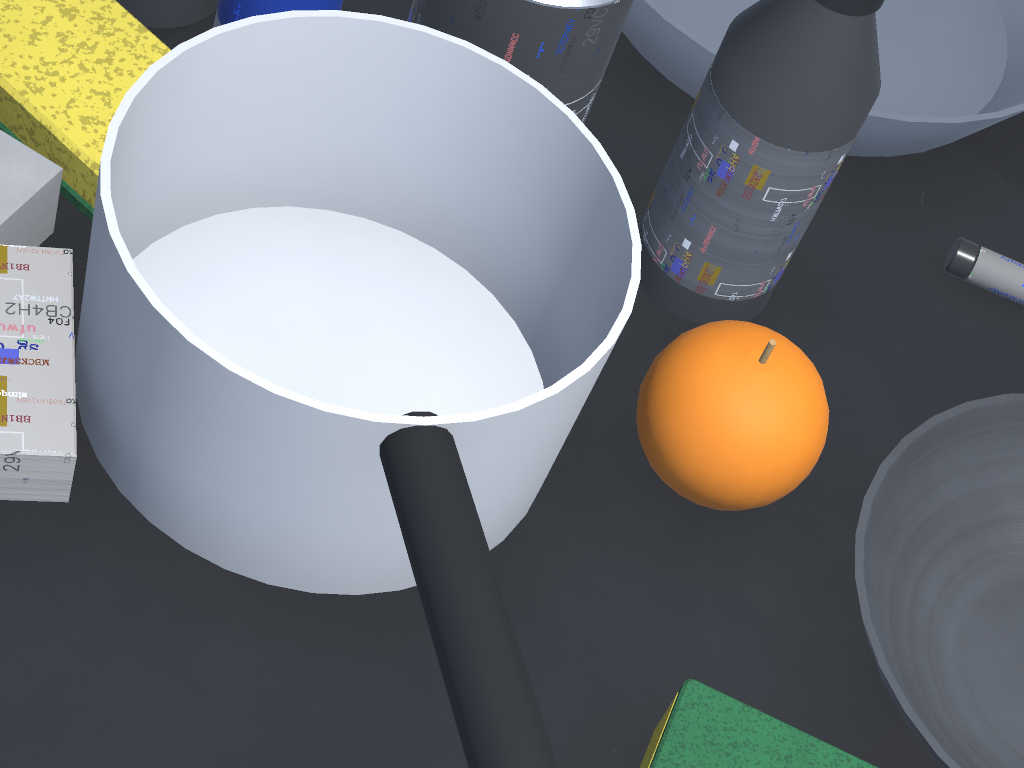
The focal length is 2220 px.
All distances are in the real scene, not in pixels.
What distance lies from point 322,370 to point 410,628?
10.2 centimetres

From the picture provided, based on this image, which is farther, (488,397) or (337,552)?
(488,397)

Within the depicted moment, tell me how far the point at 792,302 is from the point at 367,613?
0.749ft

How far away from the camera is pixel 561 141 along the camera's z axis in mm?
736

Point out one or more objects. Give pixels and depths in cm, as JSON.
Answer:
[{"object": "pot", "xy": [362, 290], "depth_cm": 78.1}]

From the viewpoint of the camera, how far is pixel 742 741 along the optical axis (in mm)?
671

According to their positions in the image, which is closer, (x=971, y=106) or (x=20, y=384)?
(x=20, y=384)

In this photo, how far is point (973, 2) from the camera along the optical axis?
97.7cm

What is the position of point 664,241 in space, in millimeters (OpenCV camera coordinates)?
(55, -52, 803)

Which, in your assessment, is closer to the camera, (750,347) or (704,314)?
(750,347)

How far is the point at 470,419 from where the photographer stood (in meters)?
0.640

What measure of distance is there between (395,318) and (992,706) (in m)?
0.243

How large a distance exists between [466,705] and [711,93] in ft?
0.909

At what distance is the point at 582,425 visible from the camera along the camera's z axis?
775mm

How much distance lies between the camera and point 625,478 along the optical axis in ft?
2.510

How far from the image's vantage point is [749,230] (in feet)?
2.559

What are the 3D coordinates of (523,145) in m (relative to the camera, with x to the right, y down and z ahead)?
(0.004, -0.081, 0.750)

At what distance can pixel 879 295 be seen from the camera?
854 mm
